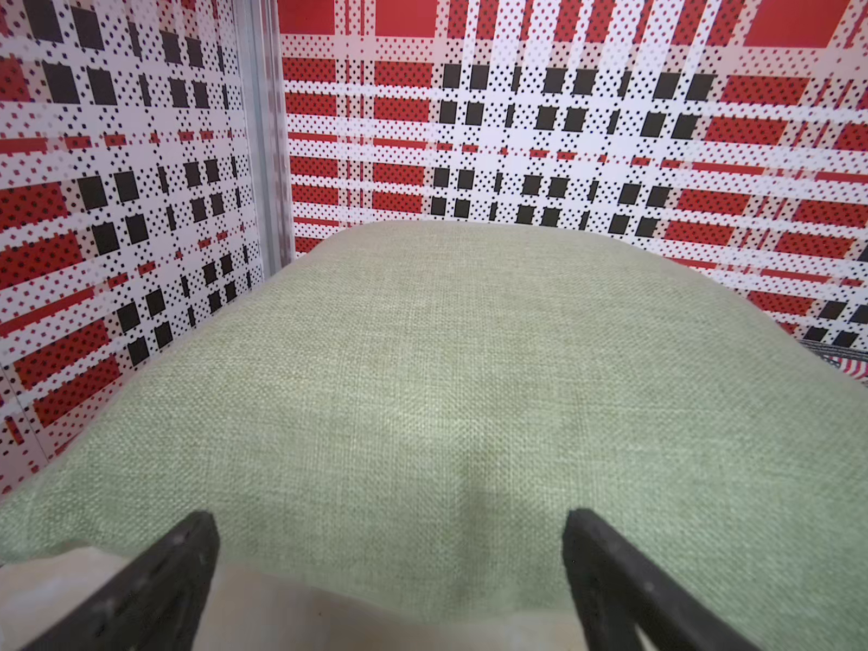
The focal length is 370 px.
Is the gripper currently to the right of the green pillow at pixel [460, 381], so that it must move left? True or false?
false

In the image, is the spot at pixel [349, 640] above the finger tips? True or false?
false

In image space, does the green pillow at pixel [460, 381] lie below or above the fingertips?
above

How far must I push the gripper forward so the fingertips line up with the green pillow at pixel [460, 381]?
7.5 cm

